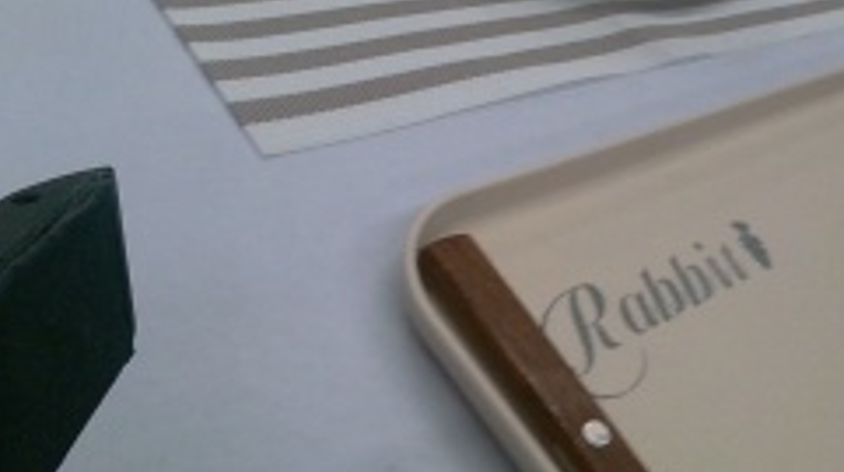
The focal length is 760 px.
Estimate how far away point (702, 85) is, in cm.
32.3
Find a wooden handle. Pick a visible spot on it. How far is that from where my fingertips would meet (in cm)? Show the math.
Where the fingertips would meet: at (484, 195), depth ≈ 11.2 cm
Wooden handle: at (544, 389), depth ≈ 17.0 cm
Ahead = object depth - fingertip depth = 17.0 - 11.2 = 5.8 cm
Right of the fingertips ≈ 1.9 cm
Down from the fingertips ≈ 4.4 cm
Distance = sqrt(ahead^2 + right^2 + down^2) = sqrt(5.8^2 + 1.9^2 + 4.4^2) = 7.5 cm
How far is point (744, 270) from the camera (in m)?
0.235
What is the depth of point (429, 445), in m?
0.169
